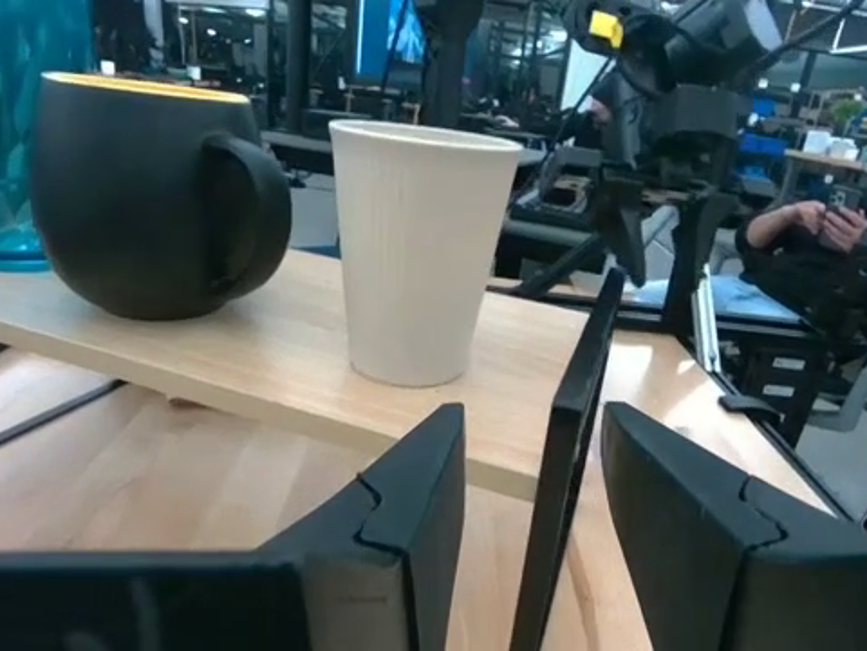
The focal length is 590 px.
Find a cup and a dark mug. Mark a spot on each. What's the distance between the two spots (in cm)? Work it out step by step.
Cup: pixel (425, 178), depth ≈ 21.6 cm
Dark mug: pixel (159, 188), depth ≈ 24.3 cm
Gap in the image plane ≈ 11.4 cm
Depth gap = 24.3 - 21.6 = 2.7 cm
Straight-line distance = √(gap in the image plane² + depth gap²) = √(11.4² + 2.7²) = 11.7 cm
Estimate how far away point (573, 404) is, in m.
0.193
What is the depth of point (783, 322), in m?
0.870
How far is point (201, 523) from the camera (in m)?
0.370
